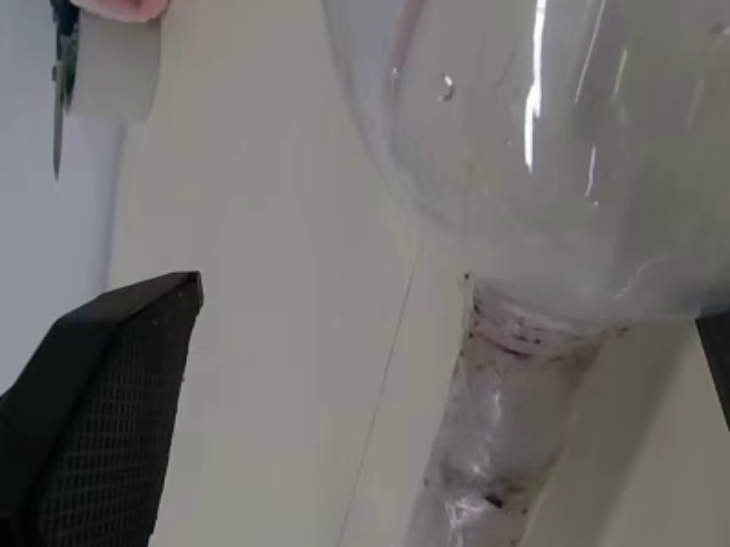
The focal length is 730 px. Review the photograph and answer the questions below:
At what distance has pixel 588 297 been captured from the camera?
0.316 feet

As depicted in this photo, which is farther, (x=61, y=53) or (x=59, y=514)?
(x=61, y=53)

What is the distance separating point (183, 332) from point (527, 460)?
5.1 centimetres

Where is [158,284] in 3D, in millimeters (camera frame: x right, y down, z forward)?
(-26, 1, 92)

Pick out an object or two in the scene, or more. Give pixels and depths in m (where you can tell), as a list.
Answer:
- bowl (652, 44)
- stem (498, 412): 0.100 m

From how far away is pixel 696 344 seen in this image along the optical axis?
95 millimetres

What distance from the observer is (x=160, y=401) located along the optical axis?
0.276 ft

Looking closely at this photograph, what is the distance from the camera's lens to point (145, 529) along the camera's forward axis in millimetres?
80

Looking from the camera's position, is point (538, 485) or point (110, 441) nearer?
point (110, 441)

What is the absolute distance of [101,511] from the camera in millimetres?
68

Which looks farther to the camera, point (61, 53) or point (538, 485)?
point (61, 53)

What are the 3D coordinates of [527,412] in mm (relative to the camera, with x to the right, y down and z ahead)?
(22, 19, 101)

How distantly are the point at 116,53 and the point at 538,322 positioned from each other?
15.93 inches

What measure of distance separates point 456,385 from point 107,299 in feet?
0.157

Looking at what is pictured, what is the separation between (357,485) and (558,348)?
135 millimetres

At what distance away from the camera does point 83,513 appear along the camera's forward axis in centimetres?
6.5

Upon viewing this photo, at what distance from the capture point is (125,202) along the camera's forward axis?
1.846 ft

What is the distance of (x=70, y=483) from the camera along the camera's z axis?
0.205 feet
